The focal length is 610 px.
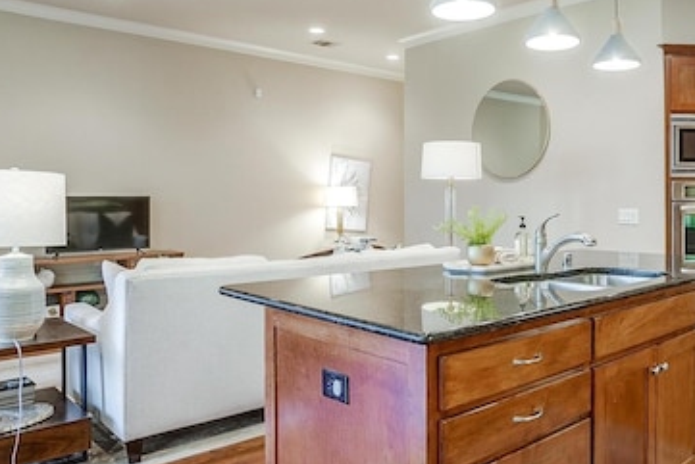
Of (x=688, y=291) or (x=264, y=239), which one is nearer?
(x=688, y=291)

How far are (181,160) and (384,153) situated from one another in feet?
9.21

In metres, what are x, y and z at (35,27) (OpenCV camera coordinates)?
(-2.75, -1.85, 5.97)

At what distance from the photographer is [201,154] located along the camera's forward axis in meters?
6.93

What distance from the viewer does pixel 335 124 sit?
7953 millimetres

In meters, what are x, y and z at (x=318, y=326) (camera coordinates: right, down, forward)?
(-0.07, 0.27, 1.79)

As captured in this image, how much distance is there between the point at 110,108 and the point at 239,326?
3861 mm

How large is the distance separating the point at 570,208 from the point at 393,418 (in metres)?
3.94

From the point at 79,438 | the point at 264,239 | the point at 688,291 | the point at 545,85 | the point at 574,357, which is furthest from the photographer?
the point at 264,239

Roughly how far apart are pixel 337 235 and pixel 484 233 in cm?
538

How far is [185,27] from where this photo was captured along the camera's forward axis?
6543 millimetres

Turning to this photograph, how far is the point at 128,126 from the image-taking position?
6.48m

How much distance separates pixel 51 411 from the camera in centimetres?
314

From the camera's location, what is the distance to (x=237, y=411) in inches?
135

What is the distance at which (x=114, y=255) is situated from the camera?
6.17m

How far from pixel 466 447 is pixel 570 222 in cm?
388

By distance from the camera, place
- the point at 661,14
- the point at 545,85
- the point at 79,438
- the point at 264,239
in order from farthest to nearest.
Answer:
the point at 264,239, the point at 545,85, the point at 661,14, the point at 79,438

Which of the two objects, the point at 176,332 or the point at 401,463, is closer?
the point at 401,463

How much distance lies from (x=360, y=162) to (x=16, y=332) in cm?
566

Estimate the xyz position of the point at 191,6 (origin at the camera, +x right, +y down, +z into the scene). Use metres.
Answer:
(-1.37, -2.05, 5.78)

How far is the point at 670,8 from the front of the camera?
4.30 m

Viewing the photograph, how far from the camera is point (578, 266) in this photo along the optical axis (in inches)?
106

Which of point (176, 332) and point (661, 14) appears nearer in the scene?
point (176, 332)
